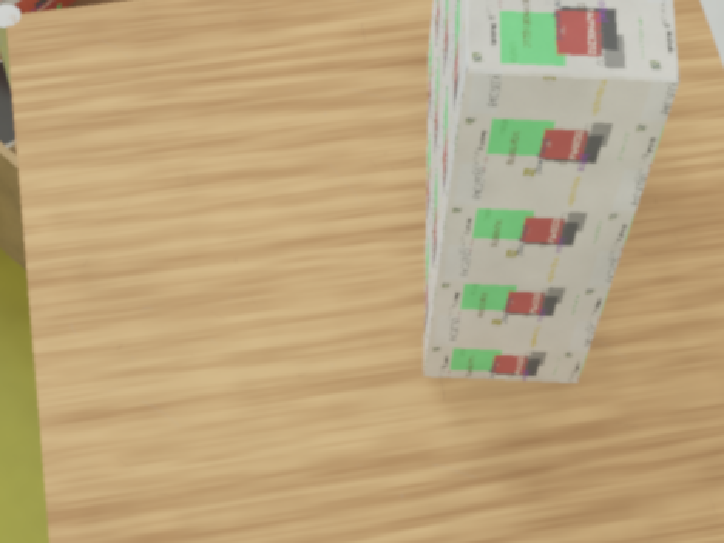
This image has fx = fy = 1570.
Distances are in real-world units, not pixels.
* **measured distance the point at (36, 497) to the point at (378, 111):** 18.1 inches
* **the box @ (541, 111) distance to camera:** 19.2 inches
* **depth difference (the point at (378, 111) farther than the point at (593, 37)):** 9.6 inches
* **the box @ (541, 111) distance from the point at (593, 37):** 1.1 inches
* **the point at (210, 354) depth value:** 25.9 inches
* **the point at (122, 364) distance to camera:** 25.8 inches
